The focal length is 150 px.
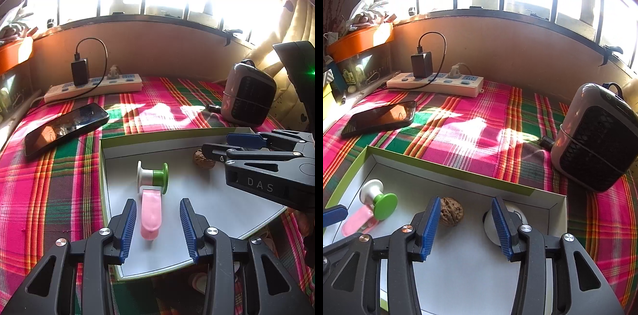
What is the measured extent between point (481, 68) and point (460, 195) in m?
0.384

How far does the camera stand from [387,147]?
0.193 metres

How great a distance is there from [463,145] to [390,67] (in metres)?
0.493

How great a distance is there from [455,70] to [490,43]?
0.477 feet

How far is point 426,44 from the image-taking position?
0.362 m

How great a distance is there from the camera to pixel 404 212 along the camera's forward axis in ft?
0.448

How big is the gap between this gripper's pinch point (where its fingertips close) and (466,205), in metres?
0.026

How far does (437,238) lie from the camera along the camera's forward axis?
0.126 m

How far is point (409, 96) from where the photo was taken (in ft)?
0.979

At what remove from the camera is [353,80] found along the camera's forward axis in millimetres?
311

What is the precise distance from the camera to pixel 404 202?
14.4cm

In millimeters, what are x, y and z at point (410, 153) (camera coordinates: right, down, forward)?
(-96, -6, 189)

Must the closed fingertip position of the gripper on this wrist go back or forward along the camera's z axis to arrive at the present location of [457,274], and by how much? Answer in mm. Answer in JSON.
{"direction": "back", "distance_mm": 22}

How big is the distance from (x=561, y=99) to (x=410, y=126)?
405 millimetres

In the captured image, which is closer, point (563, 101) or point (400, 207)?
point (400, 207)

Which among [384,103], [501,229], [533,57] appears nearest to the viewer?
[501,229]

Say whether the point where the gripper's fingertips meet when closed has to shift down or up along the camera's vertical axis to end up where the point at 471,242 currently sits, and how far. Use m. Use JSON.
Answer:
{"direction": "down", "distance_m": 0.041}

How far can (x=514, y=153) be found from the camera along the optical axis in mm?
210

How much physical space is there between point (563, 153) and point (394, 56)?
0.608 meters

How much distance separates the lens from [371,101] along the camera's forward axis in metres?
0.286

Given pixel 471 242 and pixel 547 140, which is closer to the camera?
pixel 471 242

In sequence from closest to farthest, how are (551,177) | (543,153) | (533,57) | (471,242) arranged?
(471,242) < (551,177) < (543,153) < (533,57)

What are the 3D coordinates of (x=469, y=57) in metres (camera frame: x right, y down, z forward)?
(-0.026, -0.300, 0.374)

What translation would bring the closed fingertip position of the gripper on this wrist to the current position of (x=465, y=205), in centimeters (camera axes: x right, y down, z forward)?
(-0.3, 1.0, 2.4)

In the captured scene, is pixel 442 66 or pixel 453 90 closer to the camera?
pixel 453 90

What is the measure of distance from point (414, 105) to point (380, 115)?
70 mm

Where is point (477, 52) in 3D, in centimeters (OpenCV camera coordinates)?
(0.1, -30.6, 35.7)
